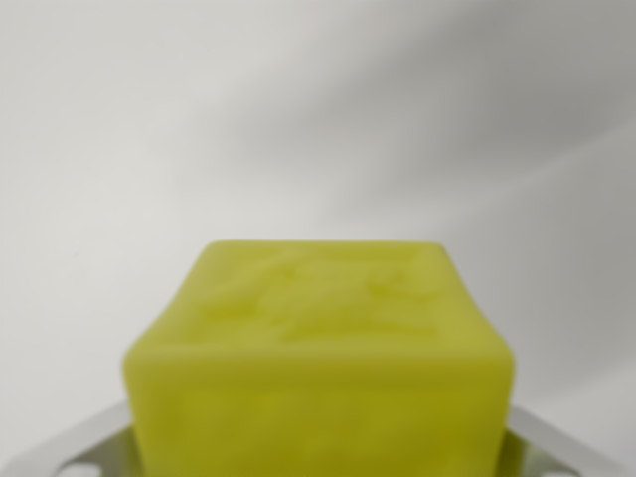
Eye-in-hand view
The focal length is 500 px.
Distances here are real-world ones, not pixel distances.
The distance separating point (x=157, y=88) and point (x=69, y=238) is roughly 10.0 cm.
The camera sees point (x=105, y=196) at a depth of 28.0 cm.
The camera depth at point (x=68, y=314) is 30.1 cm.
